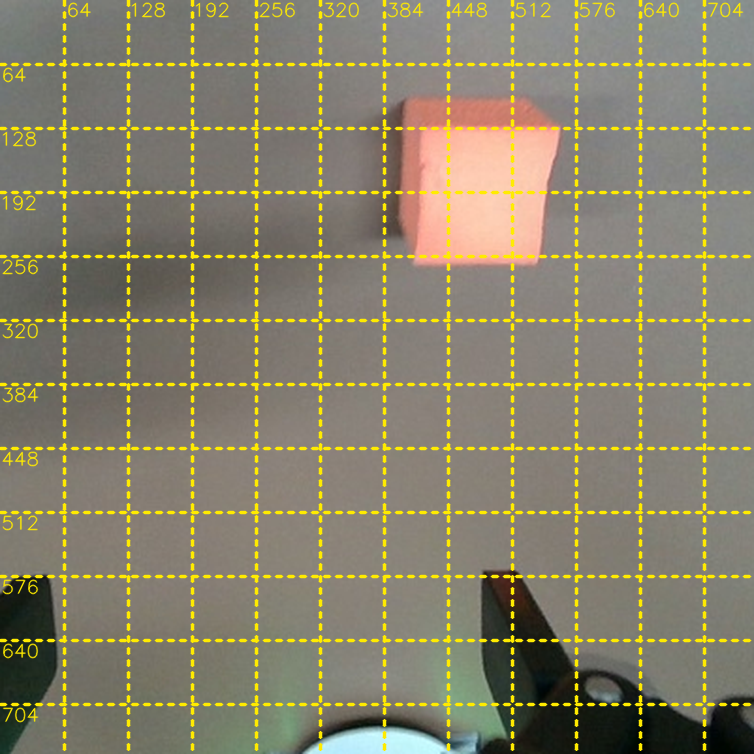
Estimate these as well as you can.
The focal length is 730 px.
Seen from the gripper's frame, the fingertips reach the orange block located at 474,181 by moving 8 centimeters right, 10 centimeters up and 17 centimeters forward.
